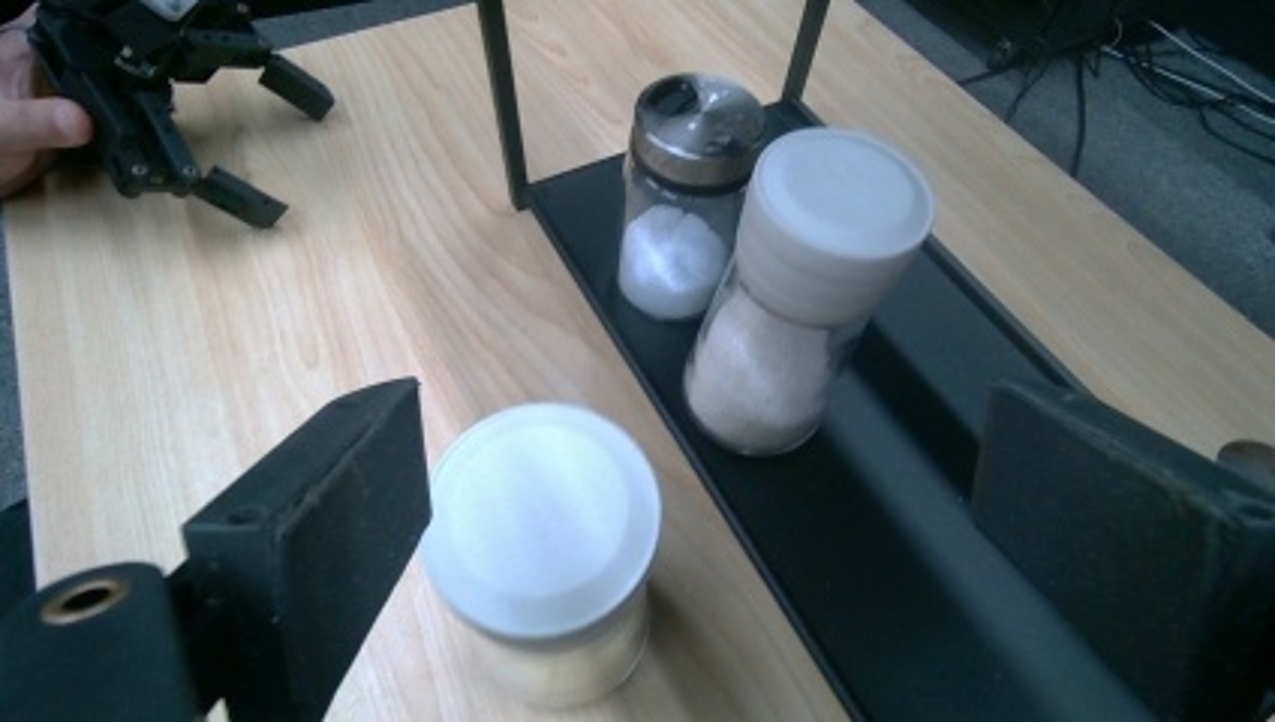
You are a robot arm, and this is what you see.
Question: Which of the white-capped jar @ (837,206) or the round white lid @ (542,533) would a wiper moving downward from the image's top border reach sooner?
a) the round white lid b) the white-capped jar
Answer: b) the white-capped jar

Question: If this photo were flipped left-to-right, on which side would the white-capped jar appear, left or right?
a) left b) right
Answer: a) left

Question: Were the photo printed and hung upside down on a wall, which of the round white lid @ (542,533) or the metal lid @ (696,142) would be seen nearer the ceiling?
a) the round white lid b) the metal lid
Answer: a) the round white lid

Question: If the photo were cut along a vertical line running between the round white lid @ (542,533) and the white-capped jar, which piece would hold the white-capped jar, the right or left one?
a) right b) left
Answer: a) right

